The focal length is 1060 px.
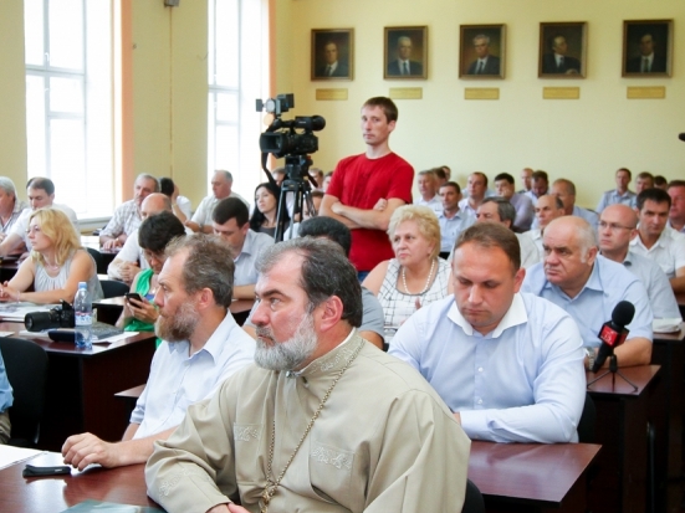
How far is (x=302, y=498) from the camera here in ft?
7.37

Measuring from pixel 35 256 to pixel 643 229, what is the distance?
12.0 ft

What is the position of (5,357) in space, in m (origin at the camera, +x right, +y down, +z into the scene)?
(-1.35, 0.40, 4.21)

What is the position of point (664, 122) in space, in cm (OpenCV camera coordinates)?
(388, -162, 1303)

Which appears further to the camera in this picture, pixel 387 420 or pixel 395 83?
pixel 395 83

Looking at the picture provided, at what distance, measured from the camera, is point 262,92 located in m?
13.8

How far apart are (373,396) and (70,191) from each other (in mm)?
9069

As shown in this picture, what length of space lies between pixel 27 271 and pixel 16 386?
192 cm

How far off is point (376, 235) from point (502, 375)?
2.60 meters

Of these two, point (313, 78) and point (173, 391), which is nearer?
point (173, 391)

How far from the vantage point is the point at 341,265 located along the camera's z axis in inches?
95.3

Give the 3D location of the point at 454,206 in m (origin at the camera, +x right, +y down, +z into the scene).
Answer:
(1.15, -0.51, 10.99)

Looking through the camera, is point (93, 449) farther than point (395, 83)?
No

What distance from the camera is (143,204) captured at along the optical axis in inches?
325

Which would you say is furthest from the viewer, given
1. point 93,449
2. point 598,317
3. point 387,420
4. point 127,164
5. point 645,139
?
point 645,139

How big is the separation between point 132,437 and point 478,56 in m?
11.2

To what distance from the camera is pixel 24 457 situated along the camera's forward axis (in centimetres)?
276

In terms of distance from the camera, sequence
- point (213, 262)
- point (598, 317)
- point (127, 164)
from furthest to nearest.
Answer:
point (127, 164)
point (598, 317)
point (213, 262)

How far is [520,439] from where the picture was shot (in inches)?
120

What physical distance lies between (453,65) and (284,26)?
2293 millimetres

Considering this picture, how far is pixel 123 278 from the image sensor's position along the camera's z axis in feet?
22.6

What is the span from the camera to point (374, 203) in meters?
5.79

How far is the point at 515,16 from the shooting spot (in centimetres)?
1351
